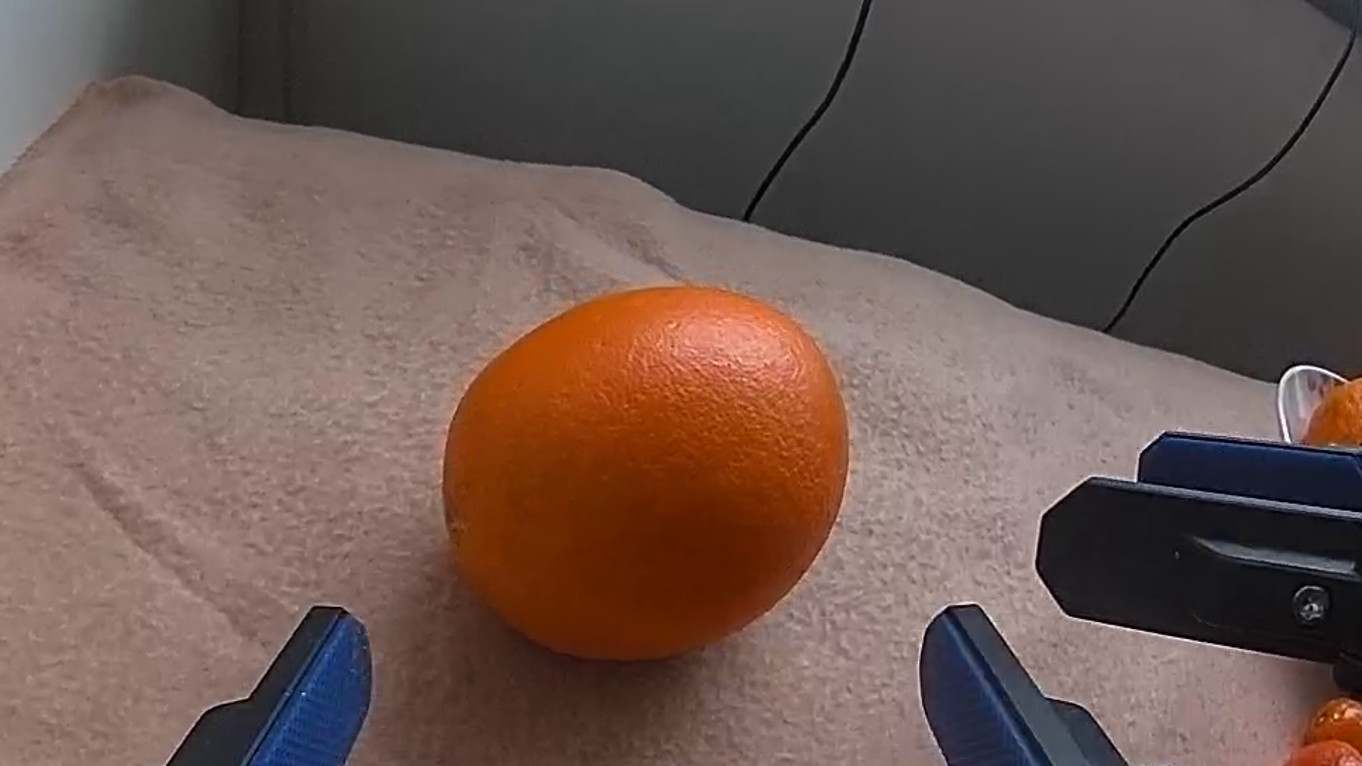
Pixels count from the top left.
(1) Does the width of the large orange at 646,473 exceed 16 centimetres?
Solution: No.
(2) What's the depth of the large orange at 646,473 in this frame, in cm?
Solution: 12.7
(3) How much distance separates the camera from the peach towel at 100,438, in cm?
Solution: 15.0
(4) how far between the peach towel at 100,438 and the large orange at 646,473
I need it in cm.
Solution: 11.3
